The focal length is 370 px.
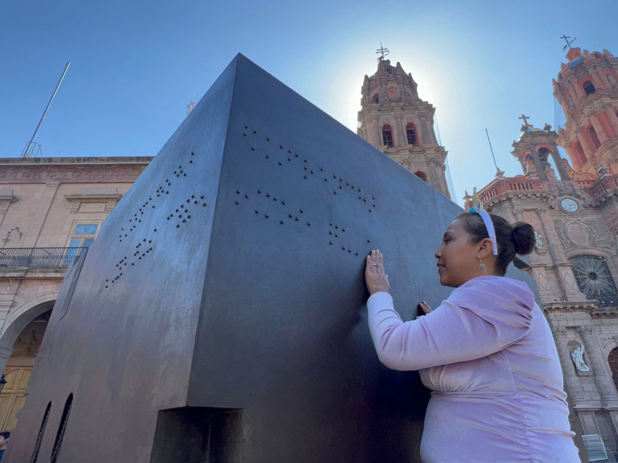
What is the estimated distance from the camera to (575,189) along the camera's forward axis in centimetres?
2174

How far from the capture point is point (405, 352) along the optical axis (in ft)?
3.72

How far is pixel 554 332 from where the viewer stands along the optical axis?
16150 millimetres

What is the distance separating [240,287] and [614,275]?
2453 cm

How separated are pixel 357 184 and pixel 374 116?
26279 mm

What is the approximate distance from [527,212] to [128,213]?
881 inches

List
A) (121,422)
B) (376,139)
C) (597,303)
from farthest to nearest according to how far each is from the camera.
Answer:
(376,139)
(597,303)
(121,422)

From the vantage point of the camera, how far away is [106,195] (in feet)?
53.0

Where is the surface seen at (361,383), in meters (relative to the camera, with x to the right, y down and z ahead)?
(0.20, 0.59, 1.42)

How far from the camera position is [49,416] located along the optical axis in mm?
2110

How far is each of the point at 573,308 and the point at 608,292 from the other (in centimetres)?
405

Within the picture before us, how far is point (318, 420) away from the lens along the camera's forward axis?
1249 millimetres

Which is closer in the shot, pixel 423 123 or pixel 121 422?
pixel 121 422

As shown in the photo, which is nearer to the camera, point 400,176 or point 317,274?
point 317,274

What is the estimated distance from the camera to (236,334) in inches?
47.6

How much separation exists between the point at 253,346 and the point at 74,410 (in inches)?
45.7

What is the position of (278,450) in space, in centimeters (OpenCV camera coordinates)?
(-9, 67, 113)

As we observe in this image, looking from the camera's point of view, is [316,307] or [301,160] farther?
[301,160]

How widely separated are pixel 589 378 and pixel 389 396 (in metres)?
19.0

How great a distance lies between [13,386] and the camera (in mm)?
13740

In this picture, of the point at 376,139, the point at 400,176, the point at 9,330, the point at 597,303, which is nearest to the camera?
the point at 400,176

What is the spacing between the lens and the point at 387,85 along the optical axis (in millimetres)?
30333

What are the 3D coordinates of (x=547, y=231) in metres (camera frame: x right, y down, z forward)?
(12.94, -0.02, 19.59)
